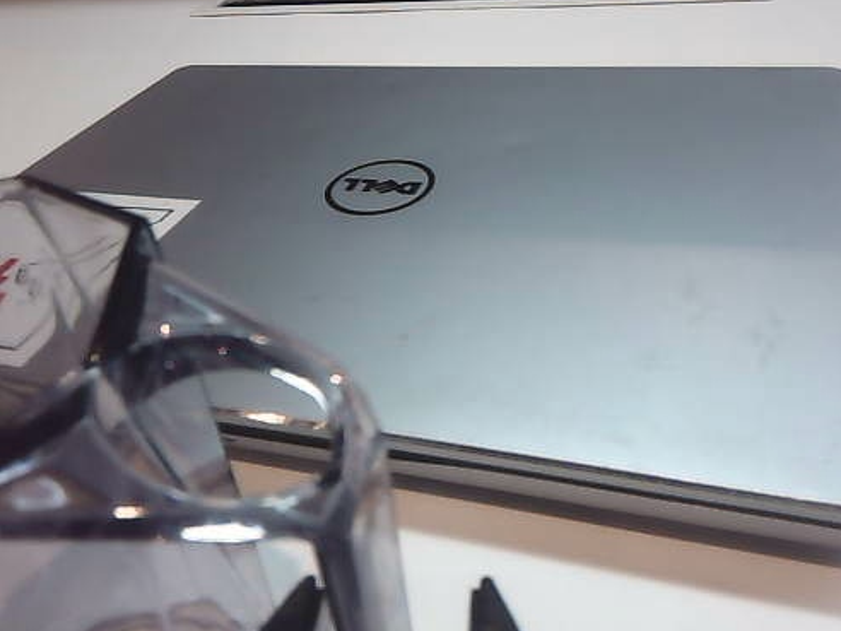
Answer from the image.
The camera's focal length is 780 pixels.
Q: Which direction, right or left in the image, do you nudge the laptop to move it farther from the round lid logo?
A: Right
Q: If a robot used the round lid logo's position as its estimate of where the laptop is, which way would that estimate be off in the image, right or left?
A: Left
